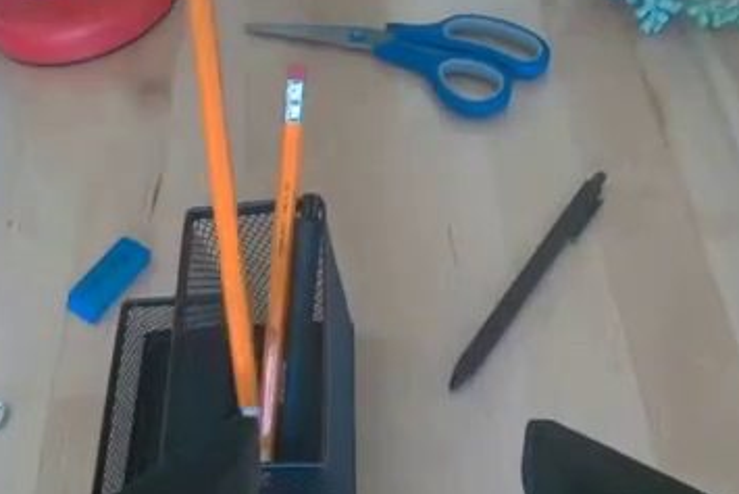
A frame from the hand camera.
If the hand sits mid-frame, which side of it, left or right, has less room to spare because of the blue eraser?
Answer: left
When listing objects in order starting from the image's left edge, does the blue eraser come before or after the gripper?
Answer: before
